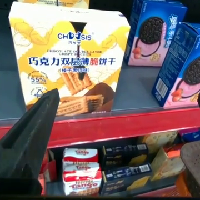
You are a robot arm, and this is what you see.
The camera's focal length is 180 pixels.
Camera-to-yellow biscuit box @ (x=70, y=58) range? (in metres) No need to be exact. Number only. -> 0.21
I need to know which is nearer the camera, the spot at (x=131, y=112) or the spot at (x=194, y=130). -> spot at (x=131, y=112)
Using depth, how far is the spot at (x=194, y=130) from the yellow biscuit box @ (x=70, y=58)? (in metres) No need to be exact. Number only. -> 0.60
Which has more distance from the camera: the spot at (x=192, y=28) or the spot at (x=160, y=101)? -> spot at (x=160, y=101)
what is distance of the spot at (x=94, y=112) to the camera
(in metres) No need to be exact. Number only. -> 0.27
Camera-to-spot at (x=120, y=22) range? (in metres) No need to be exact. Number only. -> 0.19
